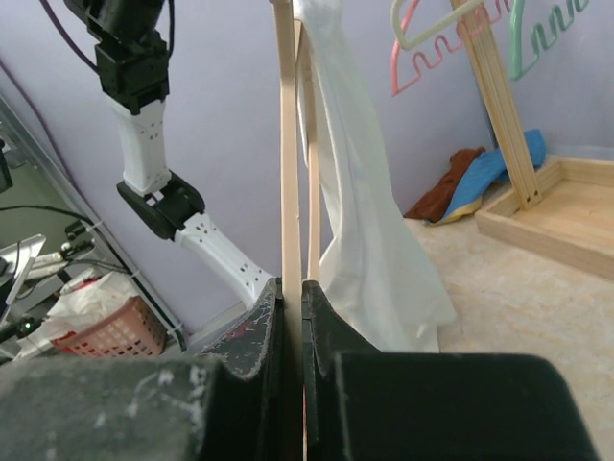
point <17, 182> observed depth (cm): 75.4
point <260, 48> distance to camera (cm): 81.5
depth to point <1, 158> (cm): 58.5
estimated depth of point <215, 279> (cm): 94.6
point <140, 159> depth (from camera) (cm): 57.4
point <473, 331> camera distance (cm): 58.9
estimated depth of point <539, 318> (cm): 55.3
